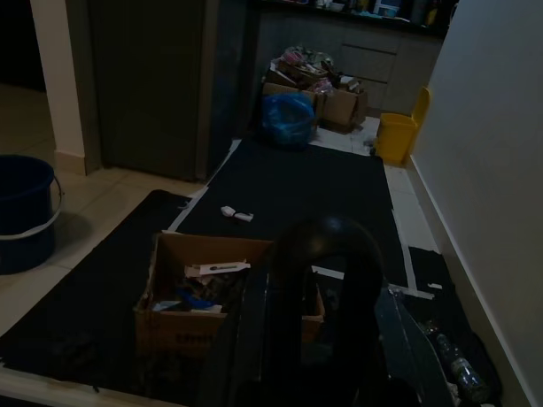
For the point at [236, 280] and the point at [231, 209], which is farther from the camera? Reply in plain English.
The point at [231, 209], I'd say.
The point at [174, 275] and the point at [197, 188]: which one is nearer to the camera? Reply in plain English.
I'd say the point at [174, 275].
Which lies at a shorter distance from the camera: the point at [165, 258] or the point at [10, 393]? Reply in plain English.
It looks like the point at [10, 393] is nearer.
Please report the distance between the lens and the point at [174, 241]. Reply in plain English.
About 1.075 metres from the camera.
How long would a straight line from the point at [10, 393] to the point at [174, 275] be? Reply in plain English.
Approximately 0.464 metres.
